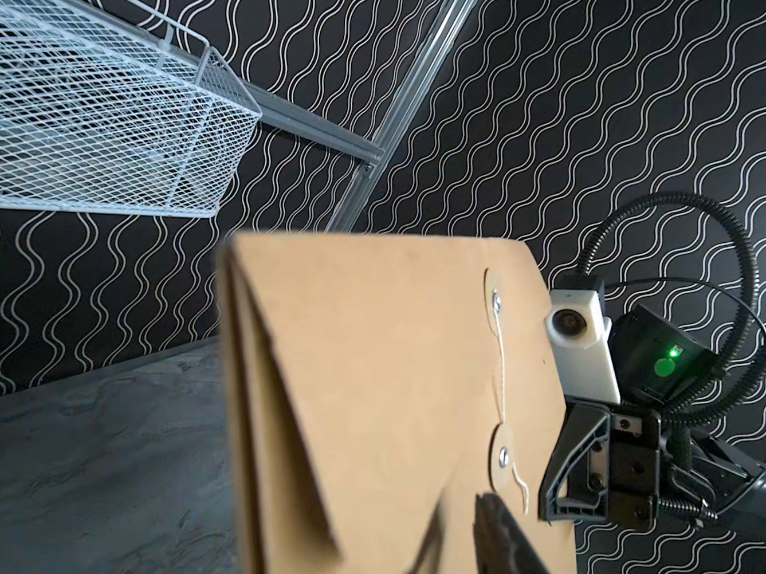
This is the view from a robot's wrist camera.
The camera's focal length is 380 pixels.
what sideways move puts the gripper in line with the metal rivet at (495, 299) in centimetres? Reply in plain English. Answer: Maybe 3.5 cm to the right.
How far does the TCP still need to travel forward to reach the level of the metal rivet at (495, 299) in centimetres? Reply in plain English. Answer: Estimated 9.3 cm.
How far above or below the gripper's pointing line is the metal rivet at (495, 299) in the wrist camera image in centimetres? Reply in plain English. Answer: 1.0 cm up.
